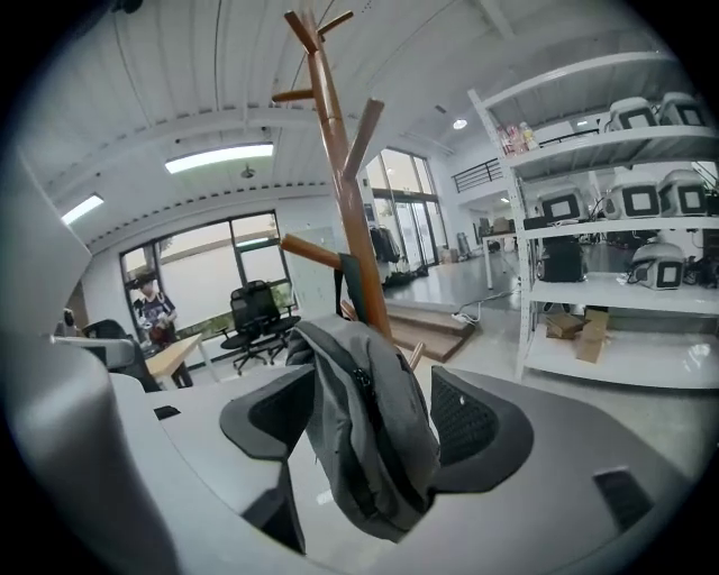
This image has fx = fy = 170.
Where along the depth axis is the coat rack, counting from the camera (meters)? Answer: 0.19 m
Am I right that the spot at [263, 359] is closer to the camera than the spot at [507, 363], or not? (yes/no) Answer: no
